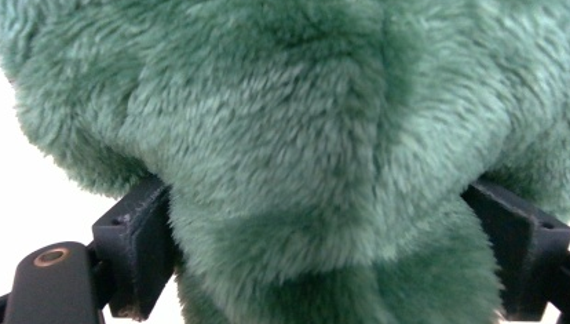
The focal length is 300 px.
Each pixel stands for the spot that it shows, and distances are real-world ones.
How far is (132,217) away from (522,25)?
9.7 centimetres

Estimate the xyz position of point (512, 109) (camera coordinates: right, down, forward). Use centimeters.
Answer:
(5.4, -1.2, 7.0)

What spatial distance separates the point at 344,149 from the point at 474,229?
0.041 meters

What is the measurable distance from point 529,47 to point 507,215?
0.127 ft

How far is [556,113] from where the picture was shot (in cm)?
7.2

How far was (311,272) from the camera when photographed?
0.224ft

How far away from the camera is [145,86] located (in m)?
0.070

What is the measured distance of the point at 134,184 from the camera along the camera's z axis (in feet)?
0.288

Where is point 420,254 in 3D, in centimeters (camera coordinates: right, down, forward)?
(3.3, 2.2, 7.2)

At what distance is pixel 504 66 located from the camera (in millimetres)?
68

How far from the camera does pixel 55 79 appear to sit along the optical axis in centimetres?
7.3

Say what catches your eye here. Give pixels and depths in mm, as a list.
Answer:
- fur [317, 134]: 65 mm

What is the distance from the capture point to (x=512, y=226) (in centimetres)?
6.9

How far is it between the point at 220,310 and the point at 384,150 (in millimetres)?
55

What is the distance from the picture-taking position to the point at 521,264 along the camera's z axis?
6.8cm
